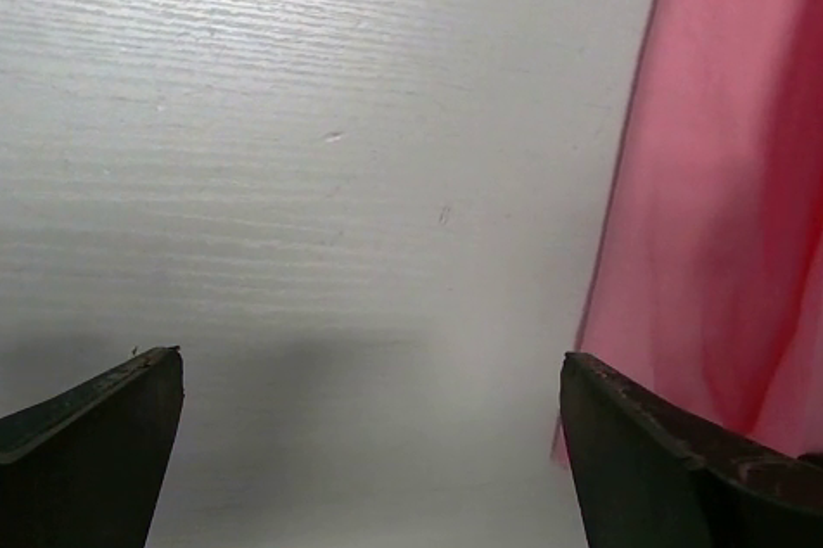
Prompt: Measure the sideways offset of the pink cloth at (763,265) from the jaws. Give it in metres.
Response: right 0.166m

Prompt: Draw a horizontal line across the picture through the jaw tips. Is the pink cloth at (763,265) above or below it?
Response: above

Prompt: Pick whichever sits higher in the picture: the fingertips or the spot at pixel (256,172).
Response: the spot at pixel (256,172)

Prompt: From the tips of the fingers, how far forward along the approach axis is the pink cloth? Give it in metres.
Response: 0.113m

